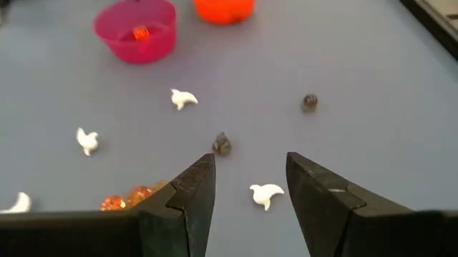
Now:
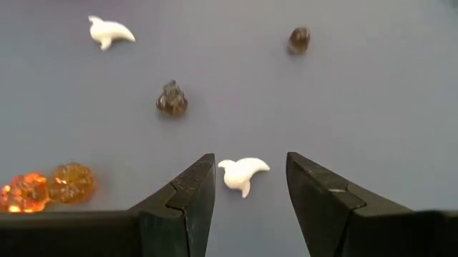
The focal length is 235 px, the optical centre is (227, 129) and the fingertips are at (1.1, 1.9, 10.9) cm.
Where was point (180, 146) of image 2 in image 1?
[226, 175]
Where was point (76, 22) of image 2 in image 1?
[161, 92]
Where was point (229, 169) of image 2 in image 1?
[256, 191]
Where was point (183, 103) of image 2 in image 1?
[228, 147]
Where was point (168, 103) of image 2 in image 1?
[219, 147]
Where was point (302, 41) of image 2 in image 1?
[311, 103]
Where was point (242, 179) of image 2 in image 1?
[265, 197]
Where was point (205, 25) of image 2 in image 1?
[244, 92]
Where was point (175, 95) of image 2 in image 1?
[224, 141]
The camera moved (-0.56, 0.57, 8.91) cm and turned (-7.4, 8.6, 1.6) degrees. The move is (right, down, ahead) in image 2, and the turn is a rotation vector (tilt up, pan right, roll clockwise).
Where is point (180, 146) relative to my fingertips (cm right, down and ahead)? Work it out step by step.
Same point in image 1: (226, 175)
Lens distortion: small
With the camera's turn undone = (226, 175) rotated by (7.4, -8.6, -1.6) degrees = (192, 145)
Parallax in x = 192 − 180 = 12 px
Pixels from centre = 192 − 227 = -35 px
Depth = (focal length × move right − pixels from centre × move ahead) ÷ parallax = (235 × (-0.56) − (-35) × 8.91) ÷ 12 = (-131.6 − (-311.85)) ÷ 12 = 180.25 ÷ 12 = 15.0 cm
Right of the camera = (x − centre x) × depth ÷ focal length = (180 − 227) × 15.0 ÷ 235 = -3.0 cm
Down from the camera = (y − centre y) × depth ÷ focal length = (146 − 129) × 15.0 ÷ 235 = 1.1 cm
From the fingertips = (right, down, depth) − fingertips = (-3.0, 1.1, 15.0) − (1.1, 1.9, 10.9) = (-4.1, -0.8, 4.1) cm
If I closed now, would that point be between the fingertips? no
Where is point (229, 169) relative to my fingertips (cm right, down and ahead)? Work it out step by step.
Same point in image 1: (256, 191)
Lens distortion: small, but the shift is too small to rely on once the turn is undone
Estimated depth ≈ 14.6 cm
Right of the camera = (x − centre x) × depth ÷ focal length = (229 − 227) × 14.6 ÷ 235 = 0.1 cm
Down from the camera = (y − centre y) × depth ÷ focal length = (169 − 129) × 14.6 ÷ 235 = 2.5 cm
From the fingertips = (right, down, depth) − fingertips = (0.1, 2.5, 14.6) − (1.1, 1.9, 10.9) = (-1.0, 0.6, 3.7) cm
If I closed now, would that point be between the fingertips? no
